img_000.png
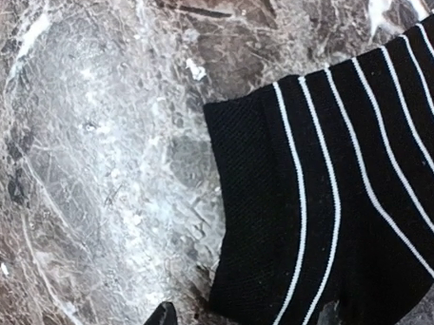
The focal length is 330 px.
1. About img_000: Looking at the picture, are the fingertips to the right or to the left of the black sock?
left
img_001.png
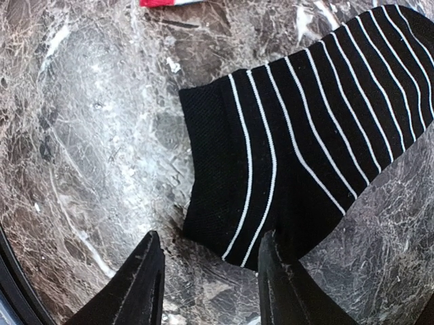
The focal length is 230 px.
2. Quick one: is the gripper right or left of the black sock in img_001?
left
